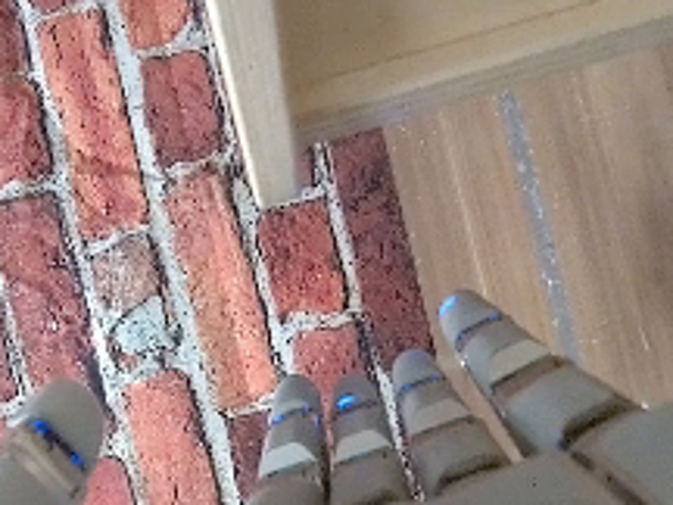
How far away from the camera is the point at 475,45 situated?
0.141 meters

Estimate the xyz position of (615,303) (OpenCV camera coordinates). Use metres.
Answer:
(0.095, 0.018, 0.251)

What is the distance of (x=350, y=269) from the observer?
0.559 metres

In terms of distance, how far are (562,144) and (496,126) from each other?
6.1cm

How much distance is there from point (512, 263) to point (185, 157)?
311 millimetres

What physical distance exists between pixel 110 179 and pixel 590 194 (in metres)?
0.406

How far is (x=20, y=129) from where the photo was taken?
1.818 feet

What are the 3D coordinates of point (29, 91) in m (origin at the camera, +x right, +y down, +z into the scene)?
(-0.253, -0.120, 0.560)

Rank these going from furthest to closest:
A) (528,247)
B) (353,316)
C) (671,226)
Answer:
1. (353,316)
2. (528,247)
3. (671,226)

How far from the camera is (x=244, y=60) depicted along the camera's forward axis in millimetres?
106

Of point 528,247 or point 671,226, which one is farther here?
point 528,247

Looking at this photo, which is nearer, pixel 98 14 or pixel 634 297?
pixel 634 297

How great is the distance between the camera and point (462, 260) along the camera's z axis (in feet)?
1.378

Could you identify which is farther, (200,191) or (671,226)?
(200,191)

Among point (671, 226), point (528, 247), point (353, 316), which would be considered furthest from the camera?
point (353, 316)

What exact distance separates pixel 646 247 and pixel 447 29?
0.391 feet

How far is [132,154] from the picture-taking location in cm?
55.8

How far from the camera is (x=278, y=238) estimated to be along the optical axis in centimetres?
55.6

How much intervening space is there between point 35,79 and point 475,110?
15.21 inches

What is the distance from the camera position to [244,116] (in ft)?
0.381

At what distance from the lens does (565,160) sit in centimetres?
26.8

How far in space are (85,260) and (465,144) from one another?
322mm

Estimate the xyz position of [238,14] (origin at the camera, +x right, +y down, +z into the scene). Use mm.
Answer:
(-14, -30, 99)
